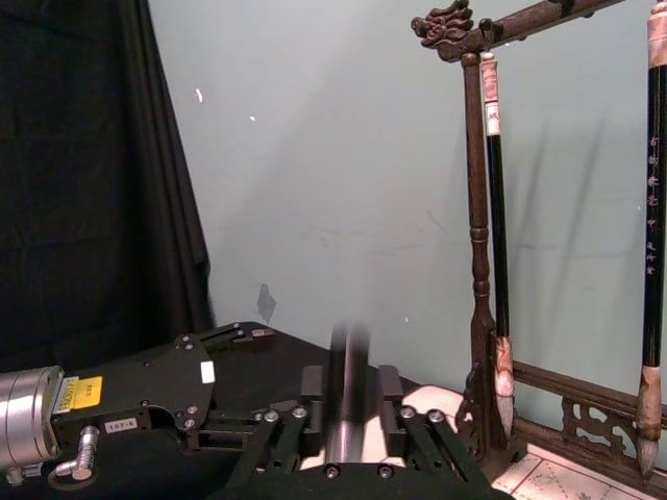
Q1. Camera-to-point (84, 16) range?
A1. ~80.0 cm

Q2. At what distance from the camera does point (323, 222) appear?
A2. ~60.7 cm

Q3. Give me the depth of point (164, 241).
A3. ~86.9 cm

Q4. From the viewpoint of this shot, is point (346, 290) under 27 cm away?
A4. No

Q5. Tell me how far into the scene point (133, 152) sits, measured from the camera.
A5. ~87.4 cm

